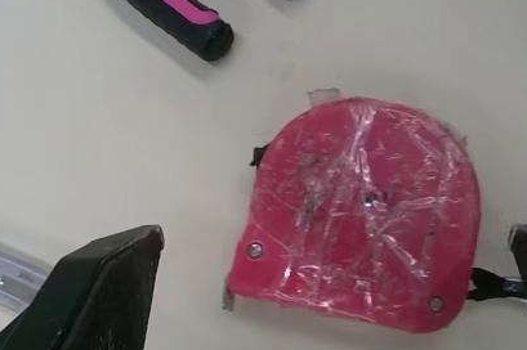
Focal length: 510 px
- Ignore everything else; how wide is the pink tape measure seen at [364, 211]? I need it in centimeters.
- 5.7 centimeters
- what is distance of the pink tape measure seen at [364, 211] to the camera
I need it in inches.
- 5.0 inches
